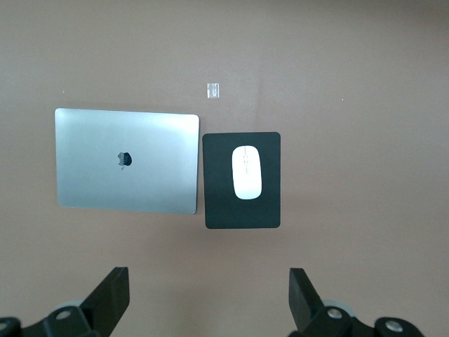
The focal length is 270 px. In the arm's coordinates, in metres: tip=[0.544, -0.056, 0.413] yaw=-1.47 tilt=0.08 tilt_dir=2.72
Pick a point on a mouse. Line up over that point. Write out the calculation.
Mouse: pixel (247, 175)
Going straight down, the gripper lands at: (230, 169)
Gap right in the image ≈ 0.036 m
Gap up in the image ≈ -0.015 m
Image right, in the arm's axes = (cos(yaw), sin(yaw)) = (cos(-1.47), sin(-1.47)) = (0.101, -0.995)
Image up, in the arm's axes = (-sin(yaw), cos(yaw)) = (0.995, 0.101)
Move = gap right * image right + gap up * image up = 0.036 * (0.101, -0.995) + (-0.015) * (0.995, 0.101) = (-0.011, -0.037) m
Goal = tip + move = (0.544, -0.056) + (-0.011, -0.037) = (0.533, -0.093) m
Distance to move = sqrt((-0.011)^2 + (-0.037)^2) = 0.039 m
Lined up before moving (within 0.02 m)? 0.039 >= 0.02, so no
